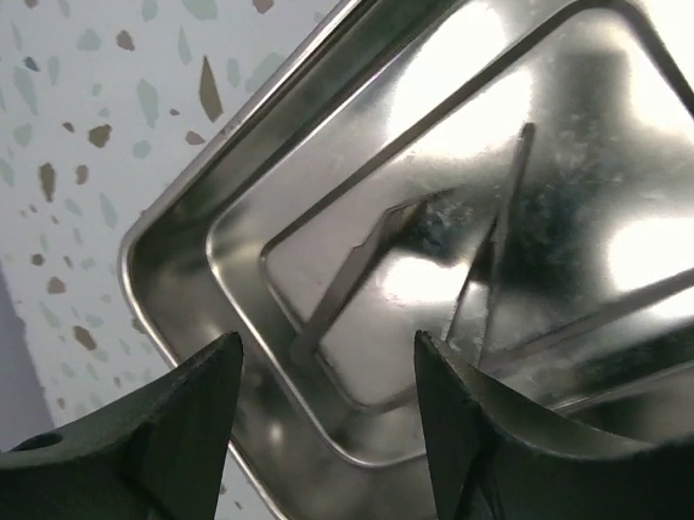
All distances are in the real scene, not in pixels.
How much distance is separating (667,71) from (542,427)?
0.380ft

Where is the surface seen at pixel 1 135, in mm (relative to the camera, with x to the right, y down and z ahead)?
(-205, -74, 282)

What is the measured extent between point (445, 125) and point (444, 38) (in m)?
0.028

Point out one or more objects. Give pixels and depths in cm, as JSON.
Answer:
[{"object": "tray", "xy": [240, 220], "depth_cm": 22.0}]

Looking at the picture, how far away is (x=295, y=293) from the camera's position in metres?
0.218

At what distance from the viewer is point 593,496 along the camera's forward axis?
47 mm

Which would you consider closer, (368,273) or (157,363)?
(368,273)

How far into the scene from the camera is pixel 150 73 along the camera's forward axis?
0.218 meters

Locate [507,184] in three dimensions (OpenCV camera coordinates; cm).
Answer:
(5.5, -2.6, 16.2)

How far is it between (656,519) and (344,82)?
0.163 metres

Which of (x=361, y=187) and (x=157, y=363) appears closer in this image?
(x=361, y=187)

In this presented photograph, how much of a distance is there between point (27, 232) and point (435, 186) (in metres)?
0.269

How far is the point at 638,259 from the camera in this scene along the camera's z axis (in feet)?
0.492

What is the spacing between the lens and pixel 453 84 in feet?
0.524

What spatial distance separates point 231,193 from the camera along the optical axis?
0.210 metres

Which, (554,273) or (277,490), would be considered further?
(277,490)

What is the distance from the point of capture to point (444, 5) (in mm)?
153

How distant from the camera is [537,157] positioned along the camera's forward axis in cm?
15.5
